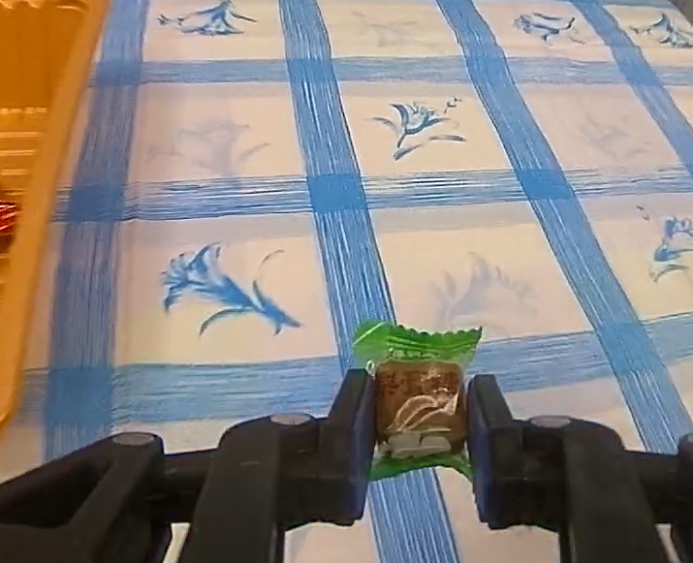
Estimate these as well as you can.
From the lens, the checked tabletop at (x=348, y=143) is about 39 centimeters away.
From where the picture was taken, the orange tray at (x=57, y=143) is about 27 centimeters away.
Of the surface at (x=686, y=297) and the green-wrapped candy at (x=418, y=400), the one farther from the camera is the surface at (x=686, y=297).
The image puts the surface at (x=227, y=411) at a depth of 27 centimeters.
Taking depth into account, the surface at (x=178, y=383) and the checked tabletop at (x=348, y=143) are 17 centimeters apart.
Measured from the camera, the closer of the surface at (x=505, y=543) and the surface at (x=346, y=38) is the surface at (x=505, y=543).
